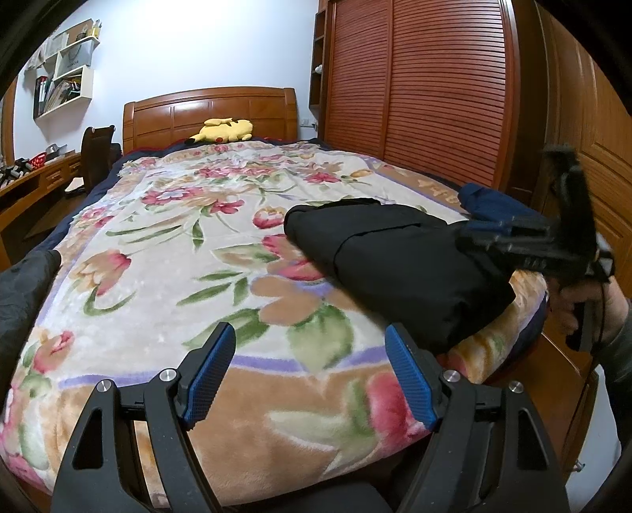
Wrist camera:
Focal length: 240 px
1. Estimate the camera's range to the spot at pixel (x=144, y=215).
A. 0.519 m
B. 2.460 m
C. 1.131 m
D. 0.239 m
A
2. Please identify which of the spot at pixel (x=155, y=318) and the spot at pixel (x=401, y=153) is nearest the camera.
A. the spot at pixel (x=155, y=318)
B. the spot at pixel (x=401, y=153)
A
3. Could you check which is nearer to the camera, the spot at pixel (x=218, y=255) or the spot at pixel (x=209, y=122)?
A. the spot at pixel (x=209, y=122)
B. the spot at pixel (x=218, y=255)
B
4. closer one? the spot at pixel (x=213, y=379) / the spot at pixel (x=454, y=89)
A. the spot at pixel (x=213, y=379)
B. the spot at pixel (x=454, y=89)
A
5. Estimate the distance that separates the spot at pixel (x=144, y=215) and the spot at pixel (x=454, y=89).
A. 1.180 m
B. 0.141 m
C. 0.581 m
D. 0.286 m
A
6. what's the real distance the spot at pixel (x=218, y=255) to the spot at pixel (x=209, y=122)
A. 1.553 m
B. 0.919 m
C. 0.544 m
A
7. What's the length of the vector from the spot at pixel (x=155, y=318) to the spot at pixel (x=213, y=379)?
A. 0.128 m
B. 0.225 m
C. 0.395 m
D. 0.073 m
B
